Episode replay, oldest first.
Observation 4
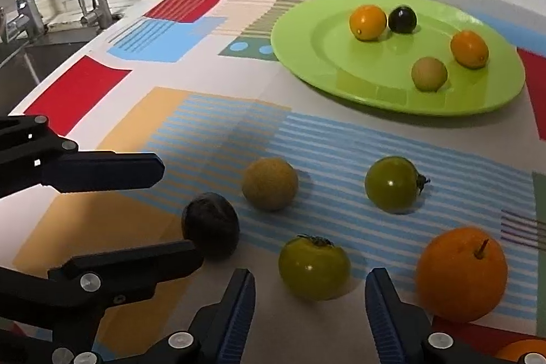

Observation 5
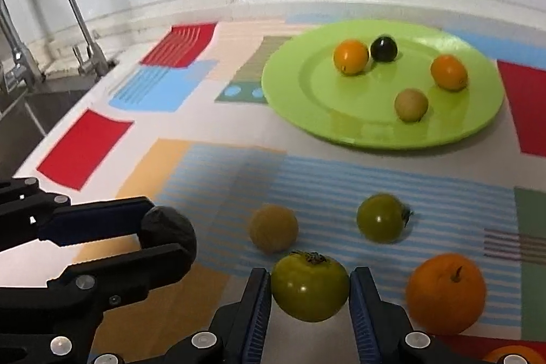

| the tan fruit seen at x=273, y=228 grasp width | 1.1 inches |
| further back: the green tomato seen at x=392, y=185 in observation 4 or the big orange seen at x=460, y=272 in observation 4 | the green tomato |
